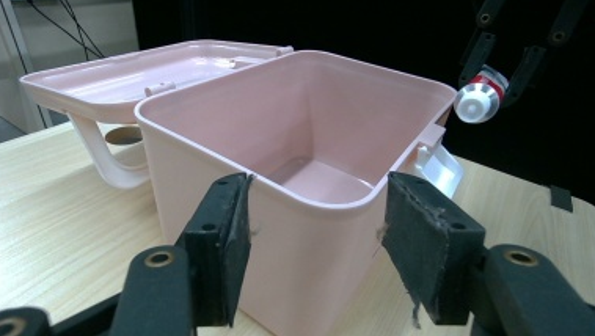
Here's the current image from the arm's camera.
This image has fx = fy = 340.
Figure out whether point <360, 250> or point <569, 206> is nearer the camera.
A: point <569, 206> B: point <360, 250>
B: point <360, 250>
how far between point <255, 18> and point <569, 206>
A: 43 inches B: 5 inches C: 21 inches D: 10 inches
A: 43 inches
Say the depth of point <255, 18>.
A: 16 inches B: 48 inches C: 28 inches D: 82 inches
B: 48 inches
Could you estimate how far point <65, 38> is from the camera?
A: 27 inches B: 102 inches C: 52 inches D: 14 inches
C: 52 inches
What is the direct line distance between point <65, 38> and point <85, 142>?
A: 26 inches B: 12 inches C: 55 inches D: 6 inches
C: 55 inches
